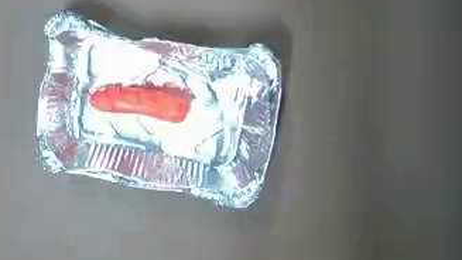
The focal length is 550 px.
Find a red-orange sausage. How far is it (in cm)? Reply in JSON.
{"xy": [141, 102], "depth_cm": 52.7}
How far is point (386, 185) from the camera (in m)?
0.56
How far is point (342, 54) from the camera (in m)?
0.53
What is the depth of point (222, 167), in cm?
53.8
